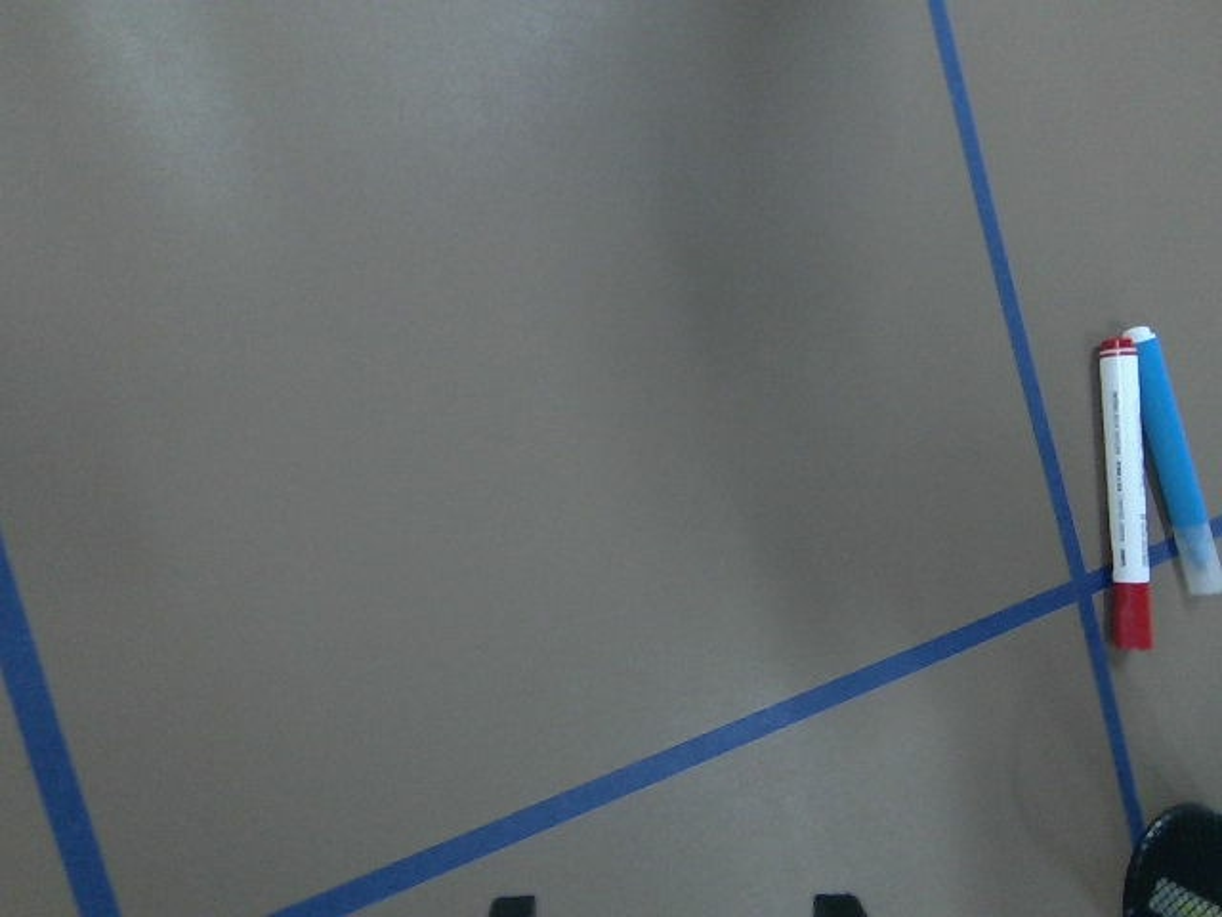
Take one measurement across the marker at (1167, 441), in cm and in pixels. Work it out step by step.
Actual span ≈ 13.2 cm
Endpoints: (1135, 327), (1209, 592)
Span in pixels = √((1209 − 1135)² + (592 − 327)²) = 275 px
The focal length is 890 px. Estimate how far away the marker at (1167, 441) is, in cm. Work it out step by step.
Depth = focal length × actual span / span in pixels = 890 × 13.2 / 275 = 42.7 cm
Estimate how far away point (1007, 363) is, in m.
0.39
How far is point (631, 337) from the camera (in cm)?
32.7
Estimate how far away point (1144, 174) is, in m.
0.43
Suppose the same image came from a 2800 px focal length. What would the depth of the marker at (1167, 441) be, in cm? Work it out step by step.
Depth = focal length × actual span / span in pixels = 2800 × 13.2 / 275 = 134.4 cm
